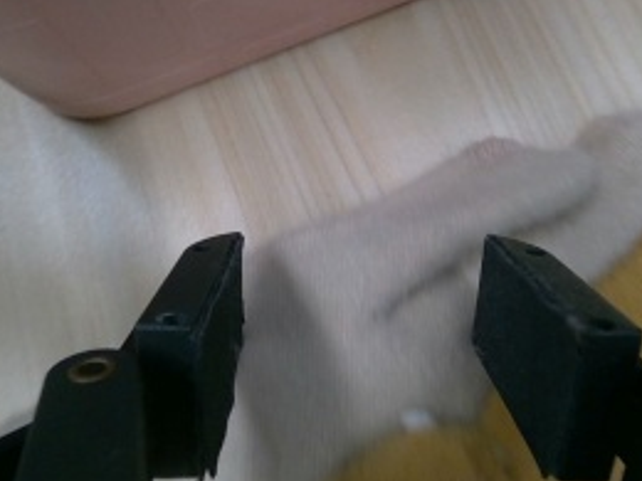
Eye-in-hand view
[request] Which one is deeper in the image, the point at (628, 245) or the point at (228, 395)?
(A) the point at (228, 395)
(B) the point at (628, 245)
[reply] B
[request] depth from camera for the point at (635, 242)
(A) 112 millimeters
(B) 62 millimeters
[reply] A
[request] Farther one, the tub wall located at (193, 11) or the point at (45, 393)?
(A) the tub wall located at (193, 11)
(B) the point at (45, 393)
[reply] A
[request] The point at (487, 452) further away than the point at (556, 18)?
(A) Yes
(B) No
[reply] B
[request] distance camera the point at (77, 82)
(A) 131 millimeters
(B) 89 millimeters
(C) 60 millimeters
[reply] A
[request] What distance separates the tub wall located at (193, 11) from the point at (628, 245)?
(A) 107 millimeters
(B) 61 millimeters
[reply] A
